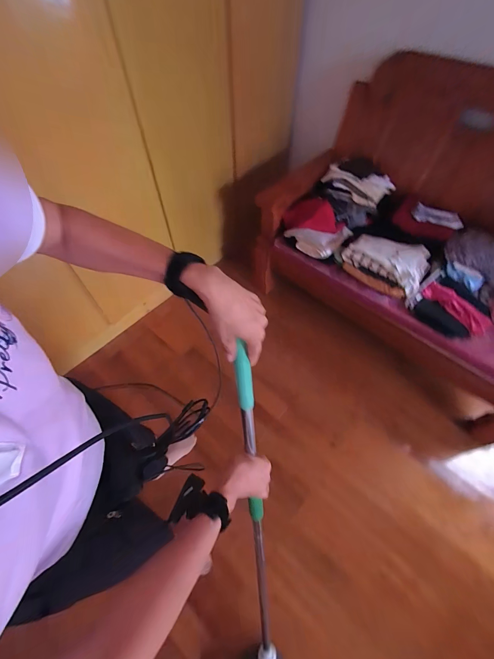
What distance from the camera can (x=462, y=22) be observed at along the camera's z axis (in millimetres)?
1064

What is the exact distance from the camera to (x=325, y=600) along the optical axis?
99.8cm

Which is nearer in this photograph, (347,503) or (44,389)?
(44,389)

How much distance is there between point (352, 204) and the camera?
1363 mm

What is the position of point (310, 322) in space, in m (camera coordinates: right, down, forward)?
(0.338, -0.038, 1.555)

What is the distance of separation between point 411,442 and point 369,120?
1.56m

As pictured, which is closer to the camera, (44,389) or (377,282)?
(44,389)

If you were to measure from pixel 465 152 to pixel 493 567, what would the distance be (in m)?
1.68

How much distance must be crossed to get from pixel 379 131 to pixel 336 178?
346 mm

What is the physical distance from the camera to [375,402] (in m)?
1.43

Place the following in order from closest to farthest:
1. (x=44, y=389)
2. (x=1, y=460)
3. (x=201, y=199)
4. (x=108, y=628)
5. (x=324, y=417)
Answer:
(x=1, y=460) < (x=44, y=389) < (x=108, y=628) < (x=201, y=199) < (x=324, y=417)

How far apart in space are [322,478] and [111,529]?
97.7cm

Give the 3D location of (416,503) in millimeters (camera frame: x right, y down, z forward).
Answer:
(725, 744, 1237)

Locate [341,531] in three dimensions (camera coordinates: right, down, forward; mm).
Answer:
(365, 782, 1124)

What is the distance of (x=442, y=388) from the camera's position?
139.3cm

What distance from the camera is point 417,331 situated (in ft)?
3.86

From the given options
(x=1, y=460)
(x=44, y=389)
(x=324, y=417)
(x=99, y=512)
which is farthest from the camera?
(x=324, y=417)

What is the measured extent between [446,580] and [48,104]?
194.7 cm

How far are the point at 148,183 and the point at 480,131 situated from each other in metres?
1.31

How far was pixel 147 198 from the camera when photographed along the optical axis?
1.01 meters

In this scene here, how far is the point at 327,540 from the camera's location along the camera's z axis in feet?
3.64

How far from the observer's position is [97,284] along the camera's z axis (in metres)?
1.42
